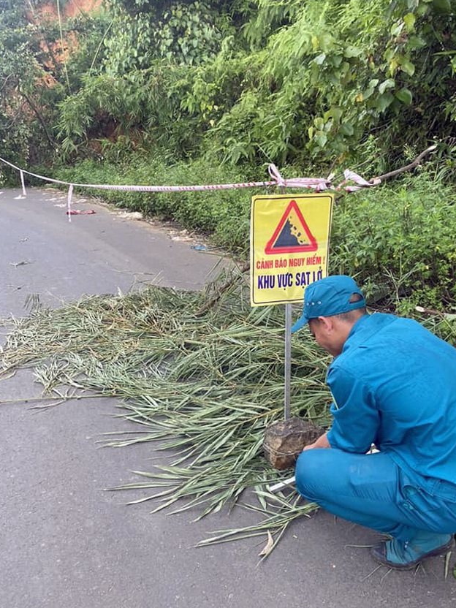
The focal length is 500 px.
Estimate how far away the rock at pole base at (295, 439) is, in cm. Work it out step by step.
Endpoints: (311, 422), (271, 466)
Actual size ~ 32.1 cm
Size in the image = sqrt((311 - 271)**2 + (466 - 422)**2) = 59 px
Depth = focal length * actual size / size in the image = 500 * 32.1 / 59 = 272.0 cm
